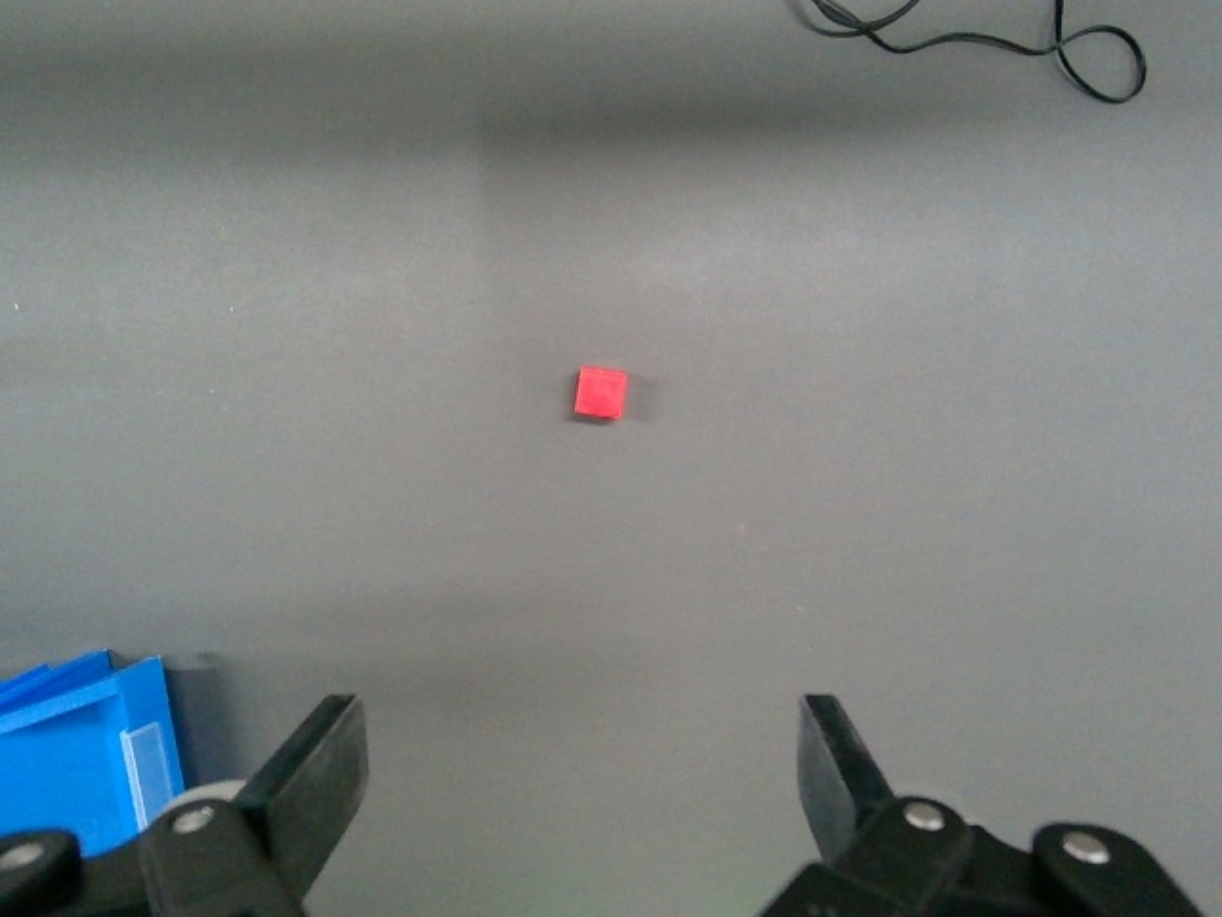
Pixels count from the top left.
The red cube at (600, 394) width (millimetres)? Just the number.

39

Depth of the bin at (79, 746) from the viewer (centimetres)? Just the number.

62.5

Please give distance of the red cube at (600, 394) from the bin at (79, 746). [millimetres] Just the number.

537

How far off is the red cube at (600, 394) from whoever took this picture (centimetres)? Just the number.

57.6

